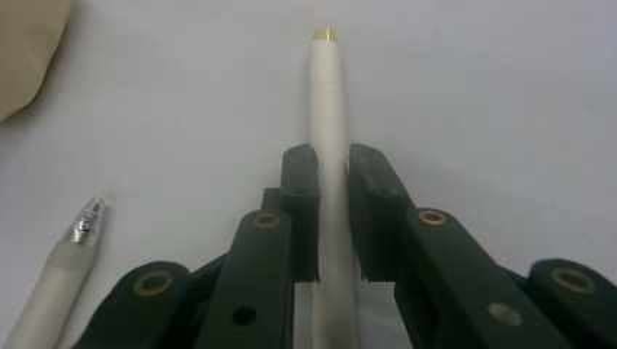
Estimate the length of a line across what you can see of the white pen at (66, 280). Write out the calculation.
Real span ≈ 1.2 cm
Opposite edges: (44, 269), (80, 287)
Apparent span = √((80 - 44)² + (287 - 269)²) = 40 px
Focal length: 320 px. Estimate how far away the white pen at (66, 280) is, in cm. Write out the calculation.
Distance = focal length · real span / apparent span = 320 · 1.2 / 40 = 9.6 cm
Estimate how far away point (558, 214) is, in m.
0.108
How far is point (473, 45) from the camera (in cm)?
13.4
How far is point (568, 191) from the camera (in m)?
0.110
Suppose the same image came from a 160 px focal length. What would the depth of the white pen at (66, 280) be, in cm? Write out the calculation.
Distance = focal length · real span / apparent span = 160 · 1.2 / 40 = 4.8 cm
